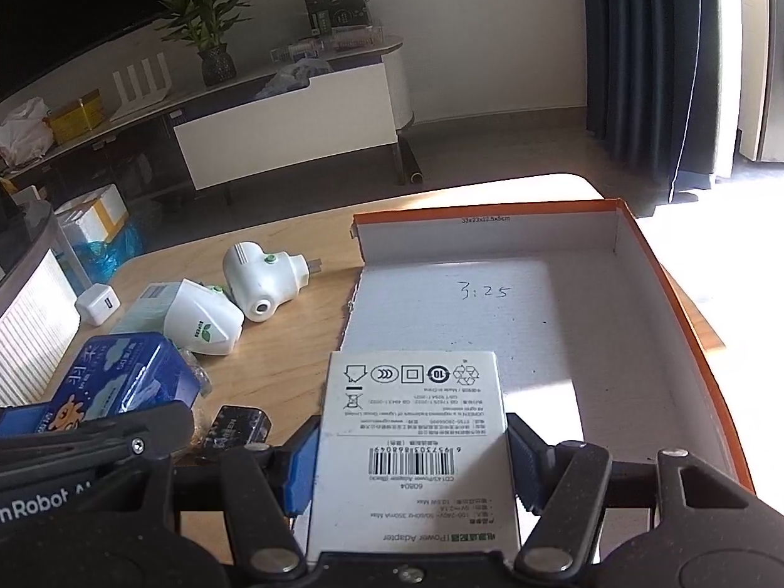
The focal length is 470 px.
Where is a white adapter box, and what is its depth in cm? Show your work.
Position in the image: (414, 437)
Edge pixels: (317, 451), (507, 448)
Apparent size = sqrt((507 - 317)^2 + (451 - 448)^2) = 190 px
Physical size ≈ 5.0 cm
Distance from the camera = focal length * physical size / apparent size = 470 * 5.0 / 190 = 12.4 cm
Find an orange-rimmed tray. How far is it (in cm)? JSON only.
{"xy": [627, 333], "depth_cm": 29.8}
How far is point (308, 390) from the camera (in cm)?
31.0
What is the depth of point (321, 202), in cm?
140.2
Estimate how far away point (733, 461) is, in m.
0.17
